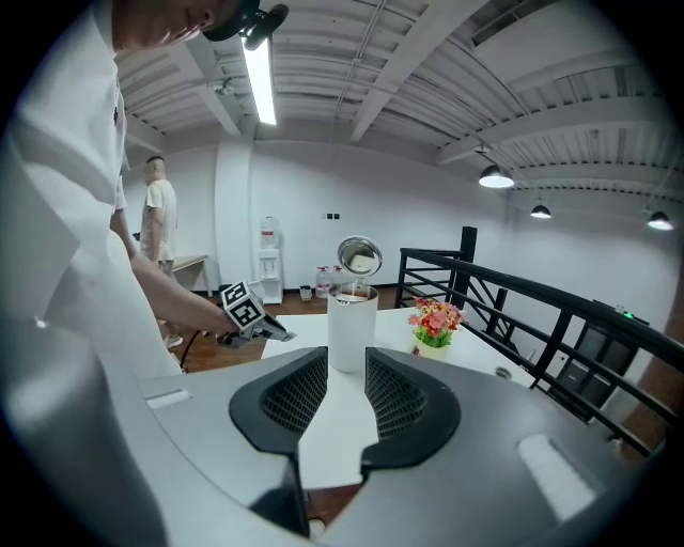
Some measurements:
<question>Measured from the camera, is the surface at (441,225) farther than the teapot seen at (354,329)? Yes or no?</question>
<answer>Yes</answer>
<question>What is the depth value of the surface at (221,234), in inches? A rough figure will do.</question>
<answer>86 inches</answer>
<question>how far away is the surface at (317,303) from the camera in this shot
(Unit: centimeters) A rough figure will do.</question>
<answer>259 centimeters</answer>
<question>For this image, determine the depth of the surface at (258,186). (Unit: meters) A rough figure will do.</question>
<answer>2.31 meters</answer>
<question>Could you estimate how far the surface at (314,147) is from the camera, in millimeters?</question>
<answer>2348 millimeters</answer>
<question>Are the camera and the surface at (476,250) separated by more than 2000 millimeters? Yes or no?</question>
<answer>Yes</answer>
